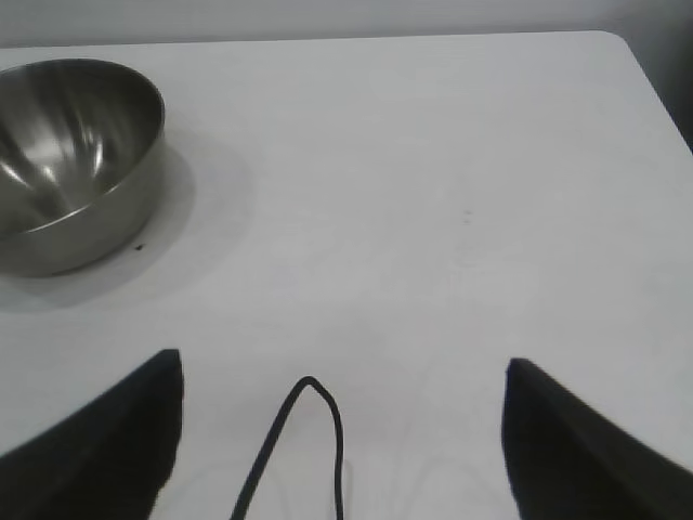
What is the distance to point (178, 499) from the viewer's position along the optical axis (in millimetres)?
304

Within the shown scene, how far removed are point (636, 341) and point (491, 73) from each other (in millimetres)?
321

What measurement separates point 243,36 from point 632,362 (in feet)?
1.82

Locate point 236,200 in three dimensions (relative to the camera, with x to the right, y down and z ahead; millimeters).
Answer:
(-95, -40, 465)

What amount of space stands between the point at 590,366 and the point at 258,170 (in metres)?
0.31

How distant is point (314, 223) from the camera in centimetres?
44.2

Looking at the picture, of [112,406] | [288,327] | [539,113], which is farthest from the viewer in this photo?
[539,113]

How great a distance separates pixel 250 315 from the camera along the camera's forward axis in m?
0.38

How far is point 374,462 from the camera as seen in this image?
1.022ft

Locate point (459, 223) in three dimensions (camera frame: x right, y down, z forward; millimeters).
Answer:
(85, -19, 432)

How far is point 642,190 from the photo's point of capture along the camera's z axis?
0.44m

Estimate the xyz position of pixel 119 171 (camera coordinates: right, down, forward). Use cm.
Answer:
(-19.8, -6.6, 48.0)

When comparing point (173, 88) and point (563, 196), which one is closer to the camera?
point (563, 196)

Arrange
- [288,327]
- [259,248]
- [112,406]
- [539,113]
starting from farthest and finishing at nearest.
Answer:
[539,113] → [259,248] → [288,327] → [112,406]

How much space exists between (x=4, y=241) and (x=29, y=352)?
80mm

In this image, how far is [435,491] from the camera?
0.30 metres

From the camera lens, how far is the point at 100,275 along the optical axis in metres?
0.42

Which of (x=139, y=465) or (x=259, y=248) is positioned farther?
(x=259, y=248)

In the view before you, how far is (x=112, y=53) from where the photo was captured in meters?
0.65

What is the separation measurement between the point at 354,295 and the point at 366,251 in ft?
0.14

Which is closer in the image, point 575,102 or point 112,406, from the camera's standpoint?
point 112,406

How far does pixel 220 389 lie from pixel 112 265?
14.6 cm

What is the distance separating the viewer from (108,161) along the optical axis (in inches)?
19.07
